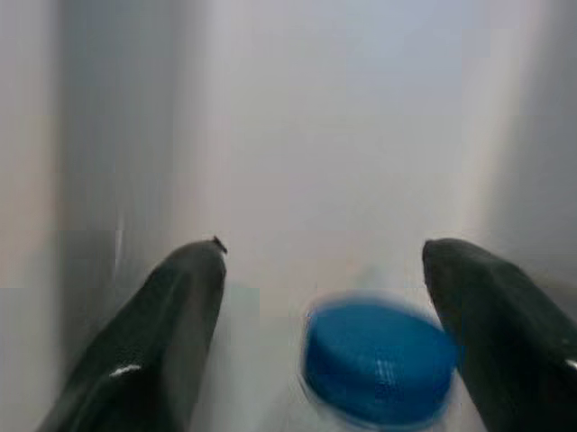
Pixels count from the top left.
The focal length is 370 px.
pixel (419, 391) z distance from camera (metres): 0.072
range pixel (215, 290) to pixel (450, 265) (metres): 0.055
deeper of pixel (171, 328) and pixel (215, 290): pixel (215, 290)
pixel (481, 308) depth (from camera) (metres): 0.073
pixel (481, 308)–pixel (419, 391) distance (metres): 0.021
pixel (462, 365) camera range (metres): 0.077
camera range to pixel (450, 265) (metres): 0.085
